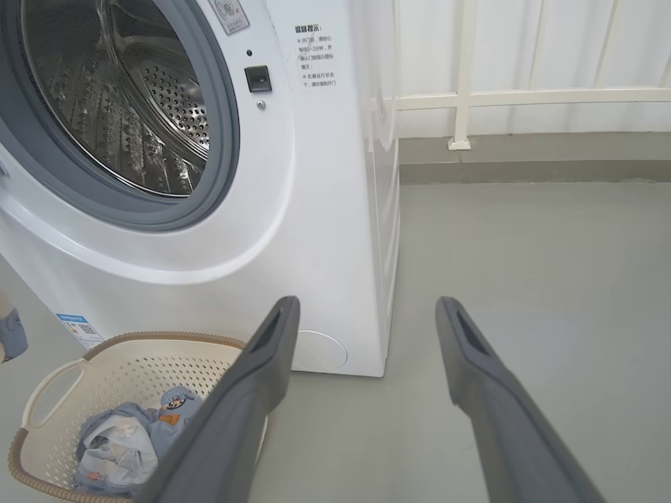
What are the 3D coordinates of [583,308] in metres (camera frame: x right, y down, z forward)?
(0.442, 0.102, 0.589)

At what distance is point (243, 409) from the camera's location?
6.9cm

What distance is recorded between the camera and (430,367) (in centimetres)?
54.6

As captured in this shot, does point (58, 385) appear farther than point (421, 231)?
No

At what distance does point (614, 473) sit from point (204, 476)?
0.539m

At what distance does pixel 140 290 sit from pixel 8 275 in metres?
0.767

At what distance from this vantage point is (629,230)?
2.438 feet

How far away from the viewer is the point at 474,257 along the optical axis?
29.52 inches

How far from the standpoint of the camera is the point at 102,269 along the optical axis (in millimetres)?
489

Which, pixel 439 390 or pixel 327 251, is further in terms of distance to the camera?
pixel 439 390

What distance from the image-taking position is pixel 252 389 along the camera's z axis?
0.240 ft

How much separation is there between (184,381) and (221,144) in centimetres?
39.3

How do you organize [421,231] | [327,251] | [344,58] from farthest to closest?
[421,231], [327,251], [344,58]

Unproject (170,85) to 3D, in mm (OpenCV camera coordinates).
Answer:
(-302, -306, 645)

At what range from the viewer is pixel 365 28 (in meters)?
0.280

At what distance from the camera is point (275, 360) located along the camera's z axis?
0.081 metres

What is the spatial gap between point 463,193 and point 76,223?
2.916 ft
